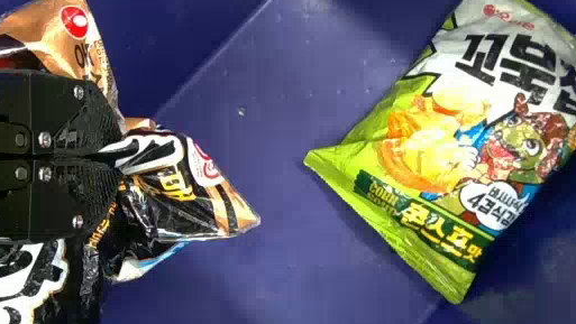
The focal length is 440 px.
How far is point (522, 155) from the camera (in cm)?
24.6
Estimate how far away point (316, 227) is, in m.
0.29
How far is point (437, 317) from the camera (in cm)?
27.3
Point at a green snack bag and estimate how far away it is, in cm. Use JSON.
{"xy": [505, 92], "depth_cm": 25.1}
